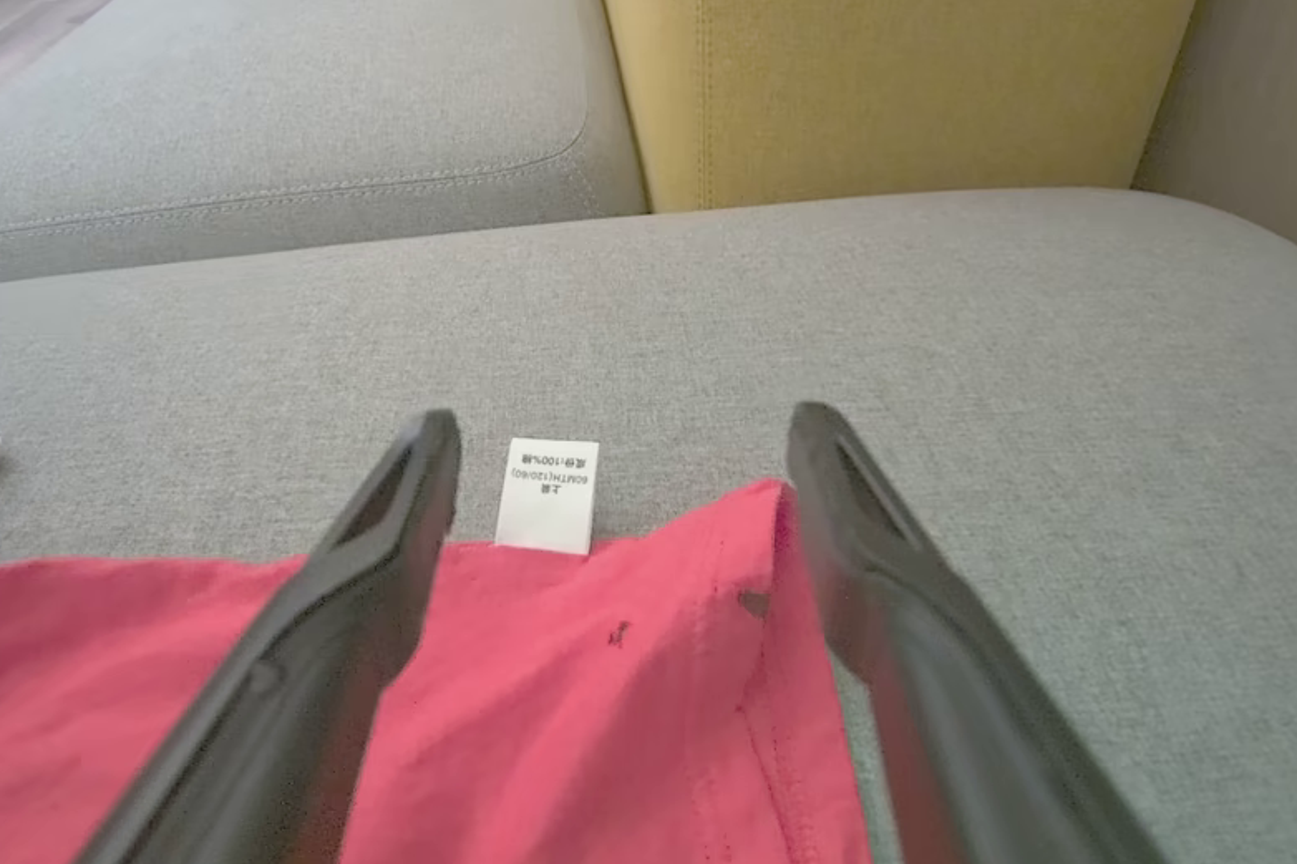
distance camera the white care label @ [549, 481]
0.230 m

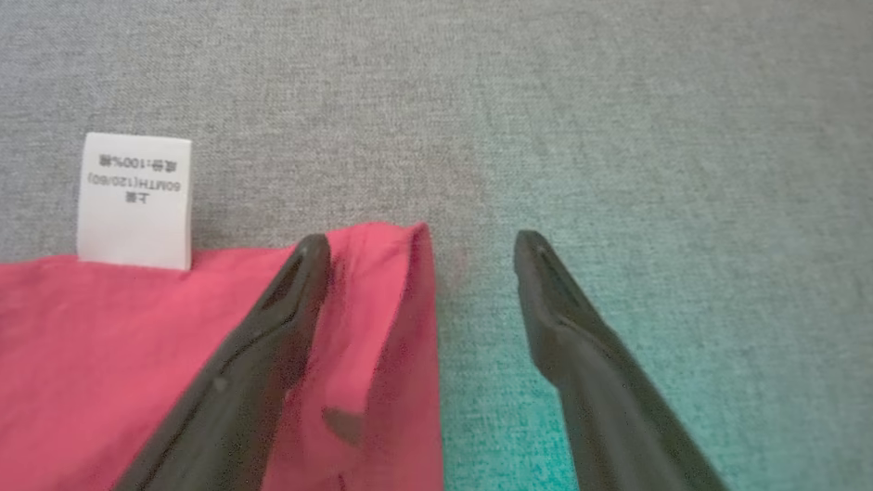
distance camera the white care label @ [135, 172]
0.108 m

